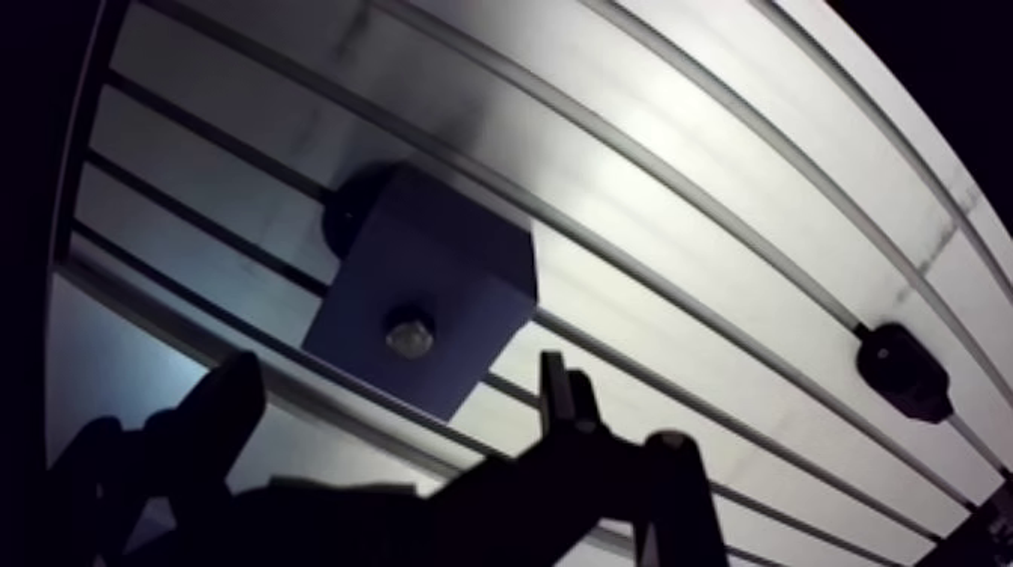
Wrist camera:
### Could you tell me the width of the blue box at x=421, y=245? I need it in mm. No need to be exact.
73

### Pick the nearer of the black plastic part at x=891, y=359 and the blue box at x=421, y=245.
blue box

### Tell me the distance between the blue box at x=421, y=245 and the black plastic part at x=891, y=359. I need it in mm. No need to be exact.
300

